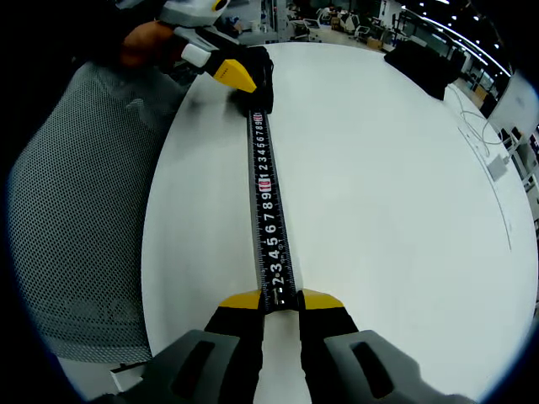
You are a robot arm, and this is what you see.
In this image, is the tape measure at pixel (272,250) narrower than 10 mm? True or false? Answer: False
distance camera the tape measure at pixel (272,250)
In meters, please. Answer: About 0.121 m
